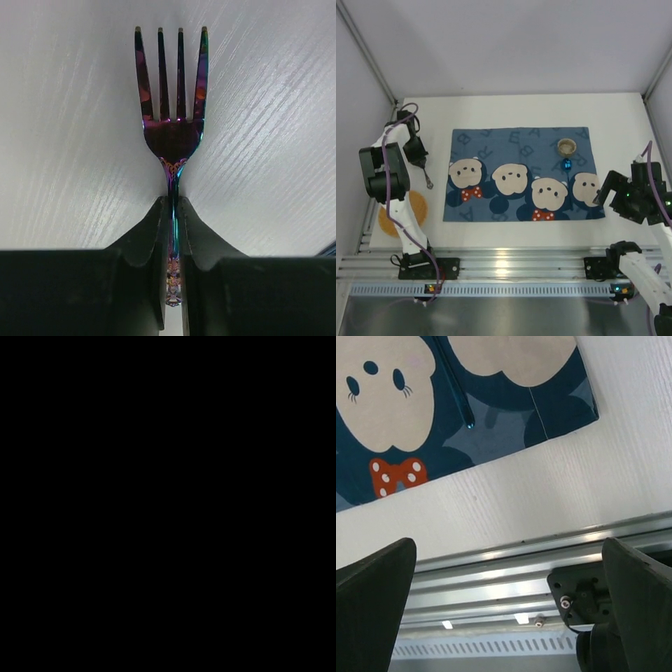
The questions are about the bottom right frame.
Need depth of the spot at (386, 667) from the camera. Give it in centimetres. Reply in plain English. Seen from the camera, the spot at (386, 667) lies at a depth of 11.8 centimetres.
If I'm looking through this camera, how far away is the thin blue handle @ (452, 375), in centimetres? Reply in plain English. Seen from the camera, the thin blue handle @ (452, 375) lies at a depth of 28.0 centimetres.
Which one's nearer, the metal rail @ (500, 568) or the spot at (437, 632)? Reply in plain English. Comparing the metal rail @ (500, 568) with the spot at (437, 632), the nearer to the camera is the metal rail @ (500, 568).
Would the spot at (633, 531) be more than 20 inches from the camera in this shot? no
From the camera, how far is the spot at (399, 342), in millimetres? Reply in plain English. From the viewpoint of this photo, the spot at (399, 342) is 282 millimetres away.
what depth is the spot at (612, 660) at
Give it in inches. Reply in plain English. The distance between the lens and the spot at (612, 660) is 7.6 inches.
